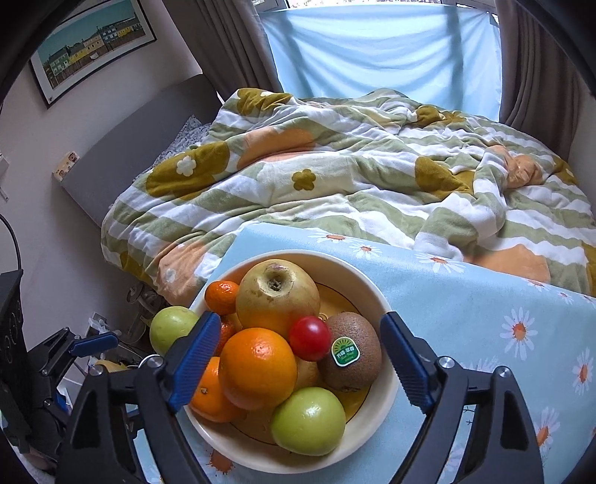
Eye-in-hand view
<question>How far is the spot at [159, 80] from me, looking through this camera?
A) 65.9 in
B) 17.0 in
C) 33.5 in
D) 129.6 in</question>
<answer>C</answer>
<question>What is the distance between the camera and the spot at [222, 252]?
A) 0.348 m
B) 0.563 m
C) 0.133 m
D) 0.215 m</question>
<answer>B</answer>
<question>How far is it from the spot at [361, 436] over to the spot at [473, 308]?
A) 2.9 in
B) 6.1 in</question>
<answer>B</answer>
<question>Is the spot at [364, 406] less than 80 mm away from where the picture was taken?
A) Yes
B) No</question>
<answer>B</answer>
